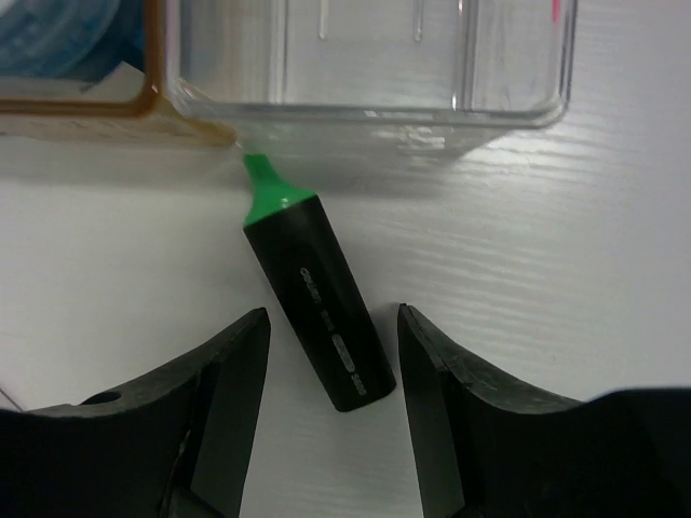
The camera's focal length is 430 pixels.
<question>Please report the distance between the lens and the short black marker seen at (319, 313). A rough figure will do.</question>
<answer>14cm</answer>
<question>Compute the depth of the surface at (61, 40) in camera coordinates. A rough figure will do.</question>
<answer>8cm</answer>
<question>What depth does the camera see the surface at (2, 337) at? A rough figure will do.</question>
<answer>16cm</answer>
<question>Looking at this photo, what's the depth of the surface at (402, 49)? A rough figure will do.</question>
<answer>14cm</answer>
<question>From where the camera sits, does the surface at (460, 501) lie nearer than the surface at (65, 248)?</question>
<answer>Yes</answer>
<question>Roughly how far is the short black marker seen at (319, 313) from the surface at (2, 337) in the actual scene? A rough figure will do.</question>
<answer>12cm</answer>
